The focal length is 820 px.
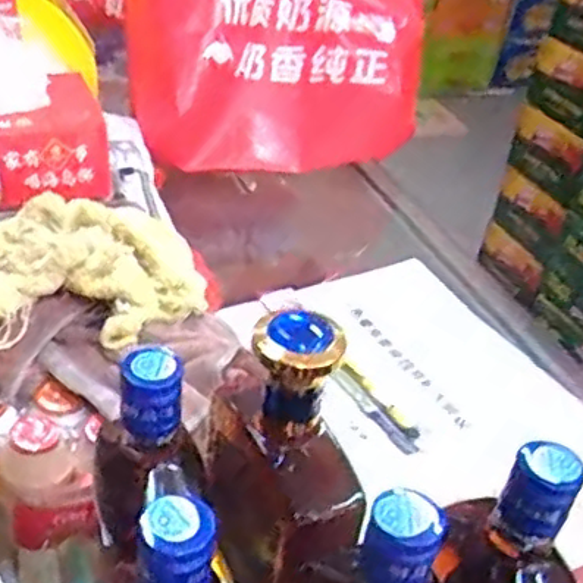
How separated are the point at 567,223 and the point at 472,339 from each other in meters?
1.619

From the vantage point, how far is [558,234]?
2.322 metres

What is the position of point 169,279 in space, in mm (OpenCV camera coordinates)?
(-89, -8, 592)

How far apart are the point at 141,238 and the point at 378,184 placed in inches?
18.84

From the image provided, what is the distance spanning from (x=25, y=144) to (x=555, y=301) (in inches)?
78.59

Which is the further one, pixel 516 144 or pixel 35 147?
pixel 516 144

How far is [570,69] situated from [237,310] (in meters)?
1.742

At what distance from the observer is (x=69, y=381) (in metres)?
0.523

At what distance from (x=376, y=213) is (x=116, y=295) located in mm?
580

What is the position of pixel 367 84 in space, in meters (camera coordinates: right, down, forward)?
(0.087, -0.236, 0.948)

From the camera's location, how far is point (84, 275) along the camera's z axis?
544mm

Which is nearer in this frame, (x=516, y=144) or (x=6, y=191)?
(x=6, y=191)

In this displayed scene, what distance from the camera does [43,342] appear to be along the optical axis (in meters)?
0.530

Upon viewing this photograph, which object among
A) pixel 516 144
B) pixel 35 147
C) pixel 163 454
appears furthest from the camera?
pixel 516 144

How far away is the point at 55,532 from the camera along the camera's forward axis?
52.9cm

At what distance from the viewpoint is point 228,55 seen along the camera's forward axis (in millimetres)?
905

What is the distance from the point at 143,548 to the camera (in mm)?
295

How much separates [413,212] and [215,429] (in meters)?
0.605

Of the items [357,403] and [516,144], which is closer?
[357,403]

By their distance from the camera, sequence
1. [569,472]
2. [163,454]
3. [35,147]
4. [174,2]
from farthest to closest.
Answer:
[174,2] → [35,147] → [163,454] → [569,472]

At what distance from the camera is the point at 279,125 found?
1010 mm

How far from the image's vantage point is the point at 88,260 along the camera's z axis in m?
0.541

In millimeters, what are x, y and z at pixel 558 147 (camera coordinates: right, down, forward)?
(760, -409, 2381)
